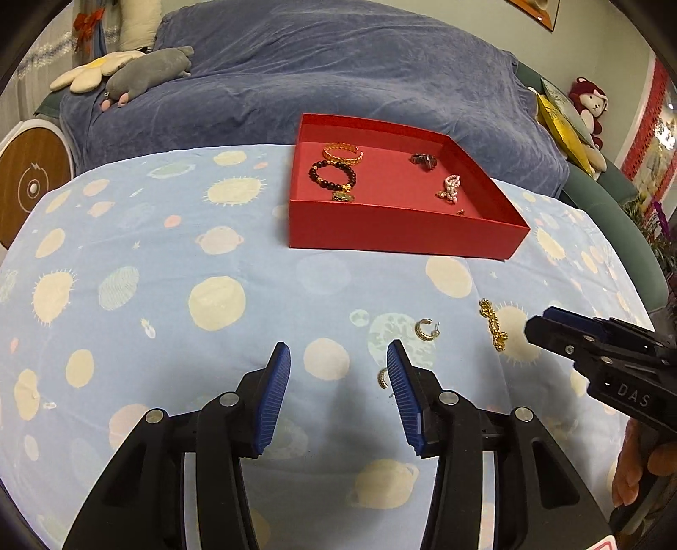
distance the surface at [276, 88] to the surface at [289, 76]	189 millimeters
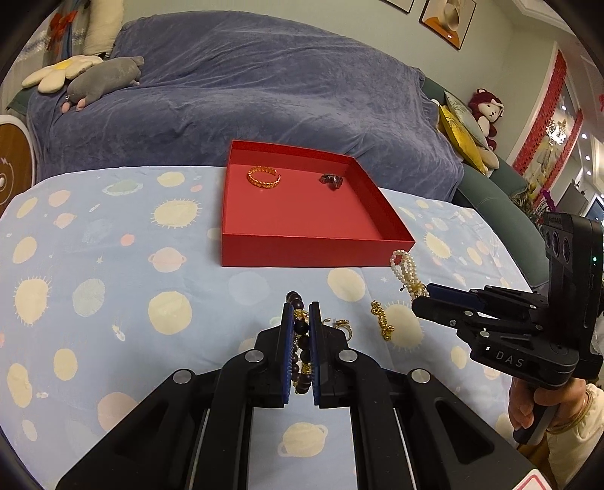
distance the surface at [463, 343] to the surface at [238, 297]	305 millimeters
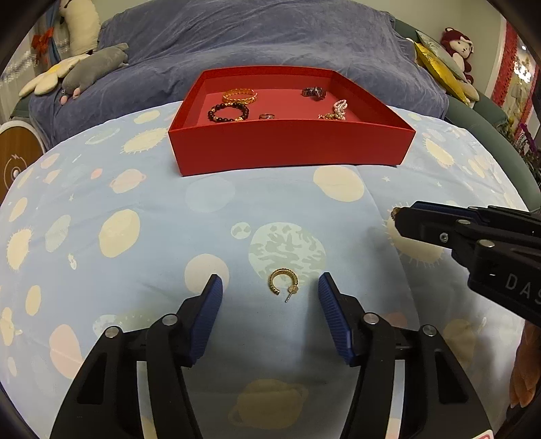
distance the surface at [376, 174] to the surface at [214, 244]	173 millimeters
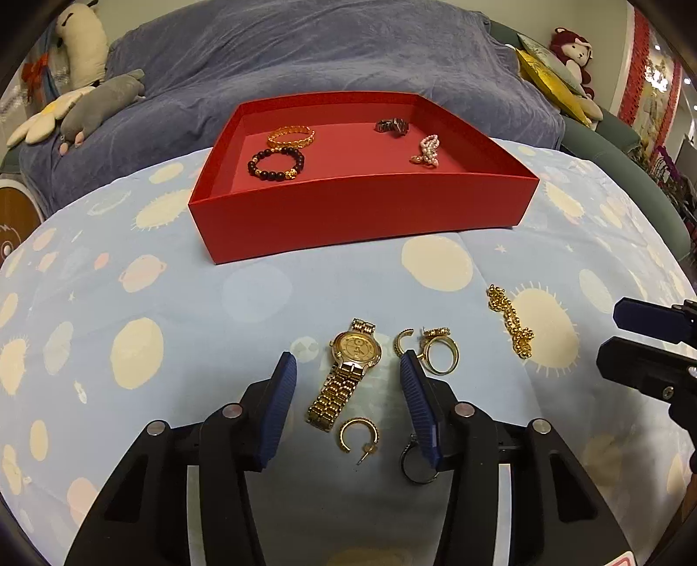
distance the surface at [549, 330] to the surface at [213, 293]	213 millimeters
